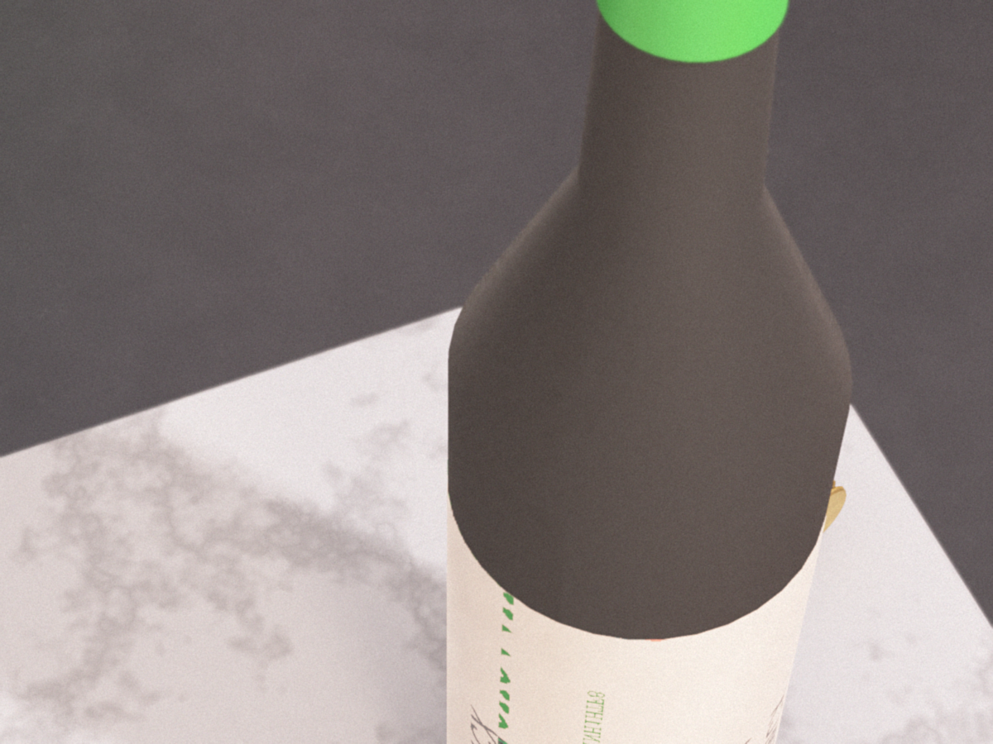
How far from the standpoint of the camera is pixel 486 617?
1.614 ft

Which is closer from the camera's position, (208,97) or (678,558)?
(678,558)

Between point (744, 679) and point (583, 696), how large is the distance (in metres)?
0.033

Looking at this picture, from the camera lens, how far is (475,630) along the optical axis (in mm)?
502

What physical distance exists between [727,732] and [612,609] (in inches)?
2.51

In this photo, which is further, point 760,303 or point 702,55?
point 760,303

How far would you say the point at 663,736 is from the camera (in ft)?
1.649

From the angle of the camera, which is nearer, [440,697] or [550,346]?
[550,346]

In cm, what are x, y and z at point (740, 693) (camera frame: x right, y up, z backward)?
(4.9, -6.5, -50.1)

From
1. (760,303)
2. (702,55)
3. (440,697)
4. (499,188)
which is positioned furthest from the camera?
(499,188)

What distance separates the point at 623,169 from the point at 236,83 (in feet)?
5.085

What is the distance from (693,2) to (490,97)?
1.561 metres

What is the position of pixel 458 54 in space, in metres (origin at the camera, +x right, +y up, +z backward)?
(-0.030, 0.250, -1.946)

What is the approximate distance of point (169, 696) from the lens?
632 millimetres

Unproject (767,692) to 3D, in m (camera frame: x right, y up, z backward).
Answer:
(0.056, -0.067, -0.514)

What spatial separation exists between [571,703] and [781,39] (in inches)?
59.77

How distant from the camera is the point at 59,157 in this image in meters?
1.875

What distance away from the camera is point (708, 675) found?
0.487 meters

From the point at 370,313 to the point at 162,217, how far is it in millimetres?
180

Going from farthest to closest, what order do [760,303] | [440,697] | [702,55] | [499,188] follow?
1. [499,188]
2. [440,697]
3. [760,303]
4. [702,55]

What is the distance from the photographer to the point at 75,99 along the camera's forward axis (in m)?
1.911

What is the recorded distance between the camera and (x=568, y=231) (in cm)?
42.4

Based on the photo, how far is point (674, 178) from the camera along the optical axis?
398 millimetres
